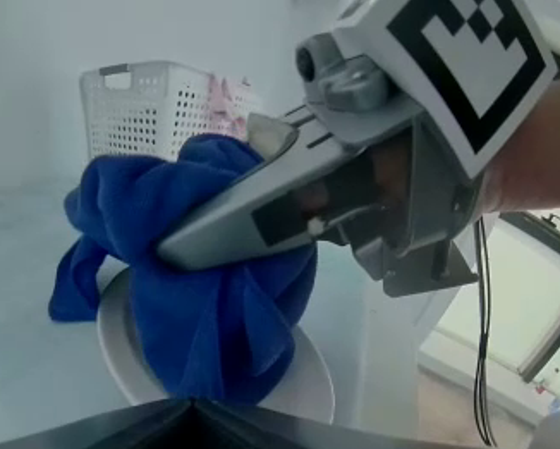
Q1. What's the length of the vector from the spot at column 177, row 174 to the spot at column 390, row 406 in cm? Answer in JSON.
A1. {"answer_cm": 23.1}

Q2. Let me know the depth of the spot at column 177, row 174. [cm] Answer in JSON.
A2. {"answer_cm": 11.6}

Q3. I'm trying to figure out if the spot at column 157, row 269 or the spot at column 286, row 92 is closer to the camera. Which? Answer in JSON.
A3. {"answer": "spot at column 157, row 269"}

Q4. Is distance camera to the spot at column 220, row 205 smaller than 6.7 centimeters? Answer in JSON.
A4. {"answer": false}

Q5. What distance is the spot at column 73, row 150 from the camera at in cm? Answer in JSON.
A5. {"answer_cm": 42.3}

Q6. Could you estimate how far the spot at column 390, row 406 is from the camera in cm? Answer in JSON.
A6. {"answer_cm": 18.6}

